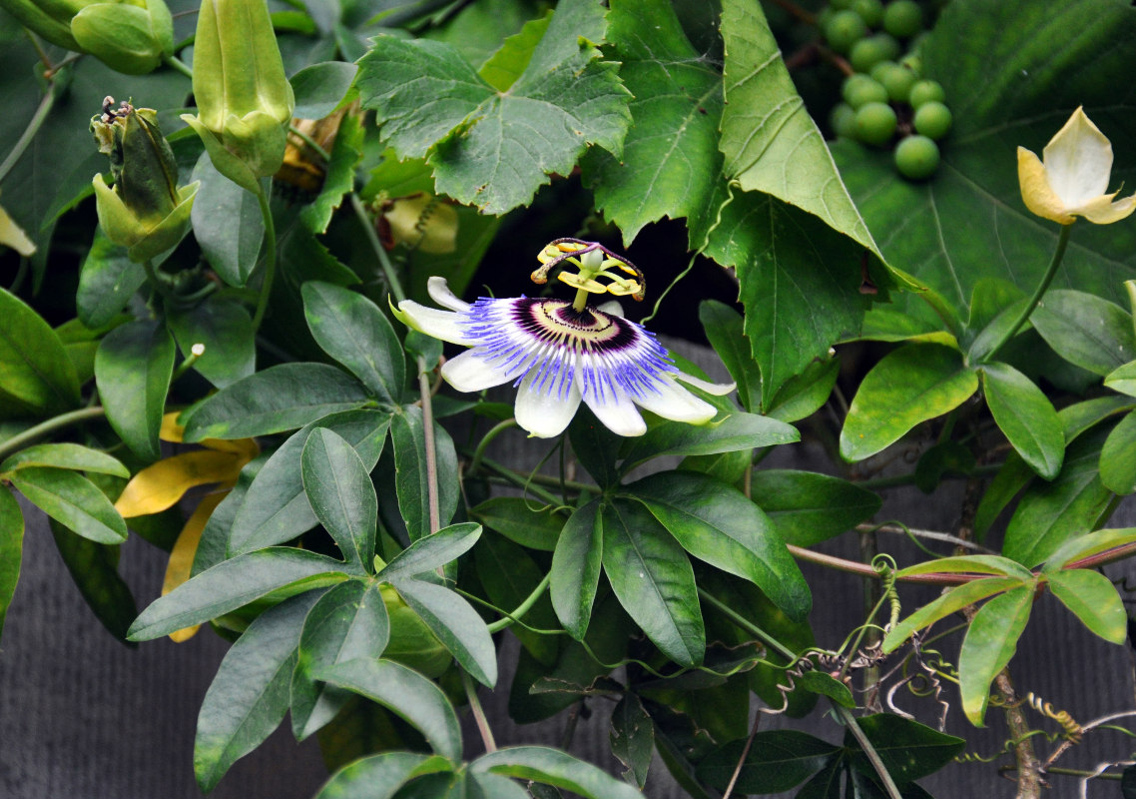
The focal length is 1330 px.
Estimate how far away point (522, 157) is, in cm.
34.2
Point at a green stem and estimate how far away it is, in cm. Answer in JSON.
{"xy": [267, 258], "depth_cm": 35.9}
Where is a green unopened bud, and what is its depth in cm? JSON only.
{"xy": [139, 183], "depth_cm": 31.5}
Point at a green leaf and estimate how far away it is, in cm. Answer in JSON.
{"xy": [236, 587], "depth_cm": 27.8}
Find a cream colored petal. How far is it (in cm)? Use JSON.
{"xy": [1078, 161], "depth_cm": 31.4}
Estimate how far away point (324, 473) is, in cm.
29.2
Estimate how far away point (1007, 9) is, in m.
0.40
